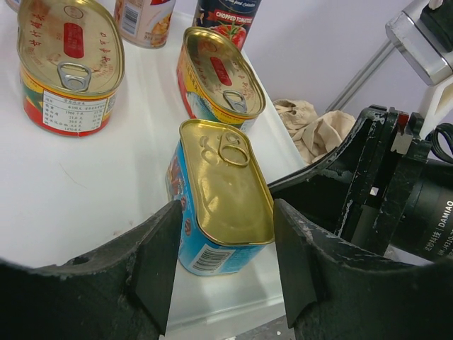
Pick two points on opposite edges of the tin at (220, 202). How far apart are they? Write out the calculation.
Physical size ≈ 10.3 cm
Edges: (206, 121), (233, 272)
Size in pixels = sqrt((233 - 206)^2 + (272 - 121)^2) = 153 px
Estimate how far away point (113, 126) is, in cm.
22.9
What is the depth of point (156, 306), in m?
0.095
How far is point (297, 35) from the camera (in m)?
0.674
